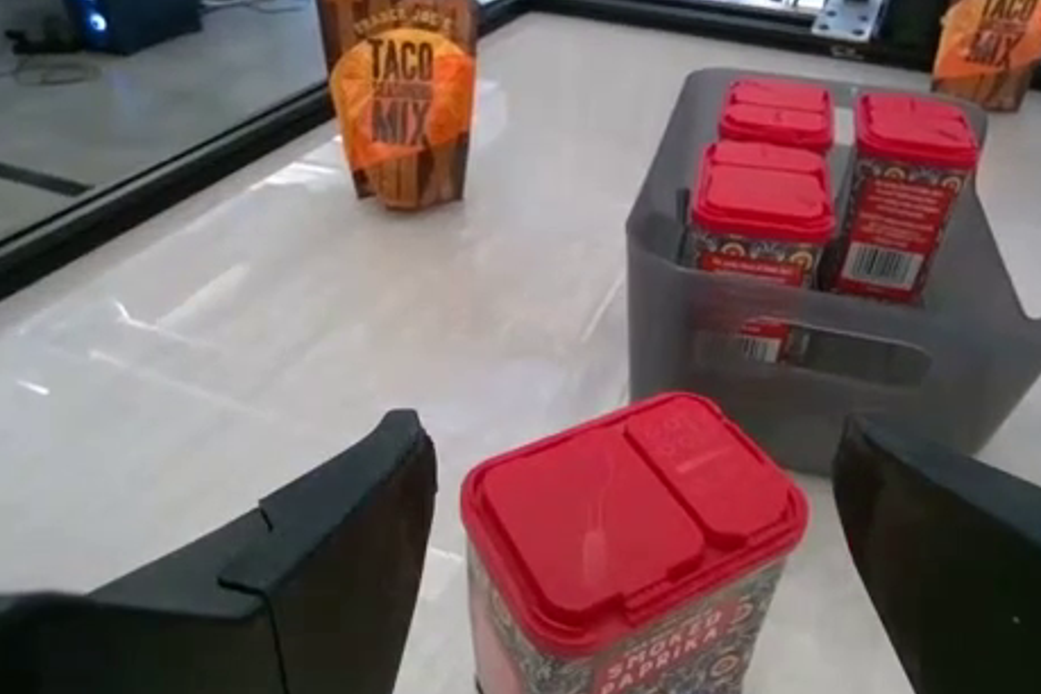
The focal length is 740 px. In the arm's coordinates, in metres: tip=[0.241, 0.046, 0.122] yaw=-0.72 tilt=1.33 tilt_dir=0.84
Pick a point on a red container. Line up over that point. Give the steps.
Red container: at (624, 554)
Spot straight below the gripper: (615, 596)
Offset right in the image ≈ 0.003 m
Offset up in the image ≈ 0.008 m
Image right, in the arm's axes = (cos(yaw), sin(yaw)) = (cos(-0.72), sin(-0.72)) = (0.752, -0.659)
Image up, in the arm's axes = (-sin(yaw), cos(yaw)) = (0.659, 0.752)
Move = offset right * image right + offset up * image up = 0.003 * (0.752, -0.659) + 0.008 * (0.659, 0.752) = (0.008, 0.004) m
Target = tip + move = (0.241, 0.046) + (0.008, 0.004) = (0.249, 0.050) m
Distance to move = sqrt(0.008^2 + 0.004^2) = 0.009 m
Lined up to begin with (within 0.02 m)? 0.009 < 0.02, so yes
